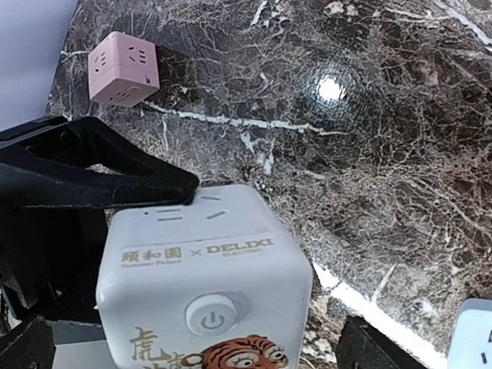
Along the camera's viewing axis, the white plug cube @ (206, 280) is 3.1 inches out.
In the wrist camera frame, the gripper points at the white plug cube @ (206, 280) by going up.
